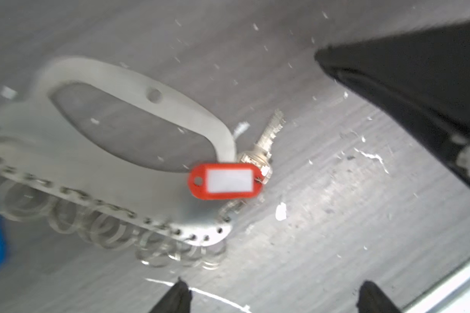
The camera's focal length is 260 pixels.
So, is the silver key at (258, 156) more than 2 cm away from the straight line the gripper's pointing along? Reply YES or NO. Answer: NO
Tell me: right or left, which direction moves the gripper toward the red key tag at (217, 181)? Answer: left
